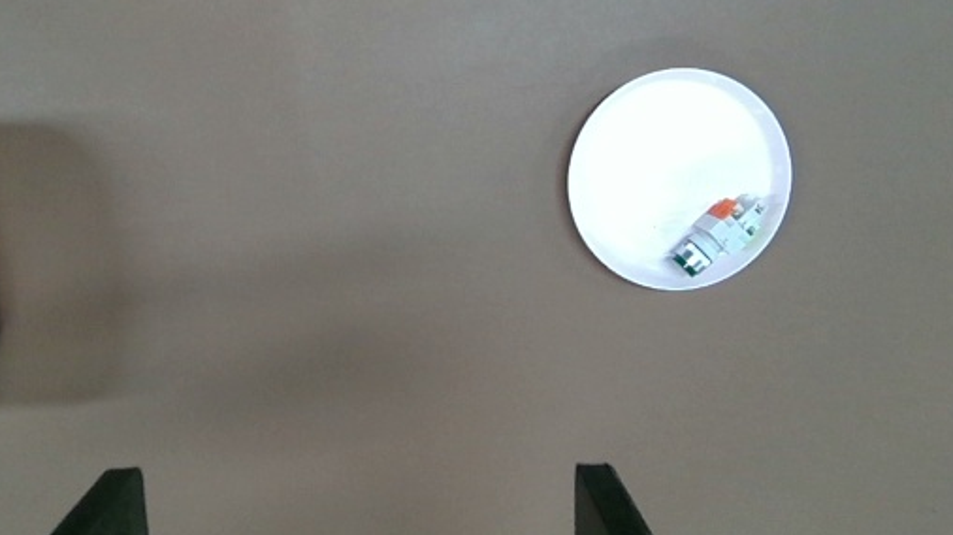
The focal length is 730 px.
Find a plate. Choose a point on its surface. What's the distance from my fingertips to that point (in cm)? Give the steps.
Where the fingertips would meet: at (361, 479), depth ≈ 16.4 cm
Plate: at (662, 164), depth ≈ 61.7 cm
Ahead = object depth - fingertip depth = 61.7 - 16.4 = 45.3 cm
Right of the fingertips ≈ 22.5 cm
Down from the fingertips ≈ -10.1 cm
Distance = sqrt(ahead^2 + right^2 + down^2) = sqrt(45.3^2 + 22.5^2 + (-10.1)^2) = 51.6 cm
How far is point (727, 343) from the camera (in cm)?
63.8
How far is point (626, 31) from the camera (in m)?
0.607
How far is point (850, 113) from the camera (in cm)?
61.0
